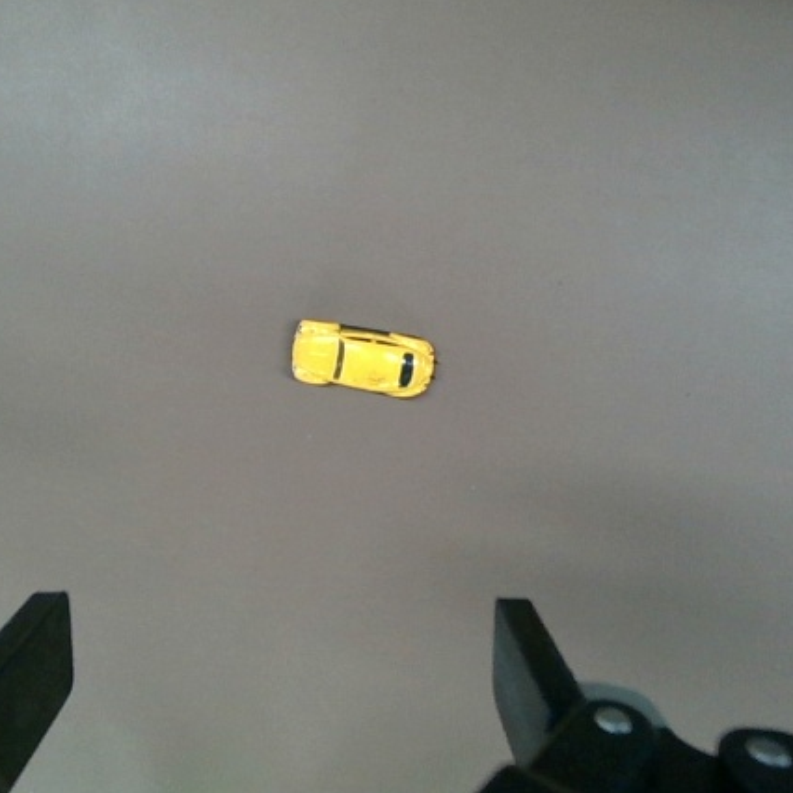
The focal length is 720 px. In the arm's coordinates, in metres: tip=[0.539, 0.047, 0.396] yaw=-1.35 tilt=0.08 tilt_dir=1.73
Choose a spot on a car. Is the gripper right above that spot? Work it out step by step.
Car: at (362, 358)
Spot straight below the gripper: (356, 377)
Error right in the image ≈ 0.003 m
Error up in the image ≈ 0.014 m
Image right, in the arm's axes = (cos(yaw), sin(yaw)) = (cos(-1.35), sin(-1.35)) = (0.219, -0.976)
Image up, in the arm's axes = (-sin(yaw), cos(yaw)) = (0.976, 0.219)
Move = error right × image right + error up × image up = 0.003 × (0.219, -0.976) + 0.014 × (0.976, 0.219) = (0.014, 0.000) m
Goal = tip + move = (0.539, 0.047) + (0.014, 0.000) = (0.553, 0.047) m
Length of the move = √(0.014² + 0.000²) = 0.014 m
Lined up (within 0.02 m)? 0.014 < 0.02, so yes
